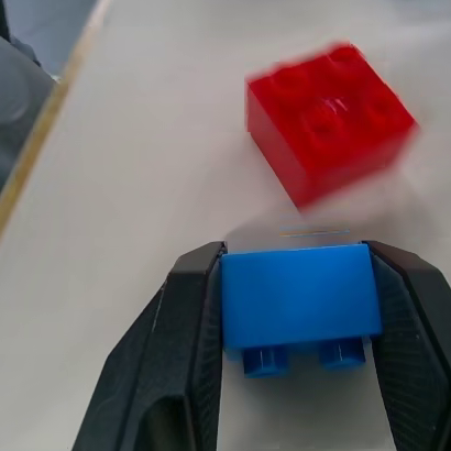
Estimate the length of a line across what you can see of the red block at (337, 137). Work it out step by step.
Physical size ~ 3.4 cm
Edges: (301, 61), (358, 180)
Apparent size = sqrt((358 - 301)**2 + (180 - 61)**2) = 132 px
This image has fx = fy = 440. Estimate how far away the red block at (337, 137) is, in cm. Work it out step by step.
Distance = focal length * physical size / apparent size = 440 * 3.4 / 132 = 11.3 cm
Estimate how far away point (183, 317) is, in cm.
6.8
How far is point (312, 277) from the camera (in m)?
0.086
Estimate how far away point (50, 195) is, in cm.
11.9
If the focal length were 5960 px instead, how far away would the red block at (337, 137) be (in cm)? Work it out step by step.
Distance = focal length * physical size / apparent size = 5960 * 3.4 / 132 = 153.5 cm
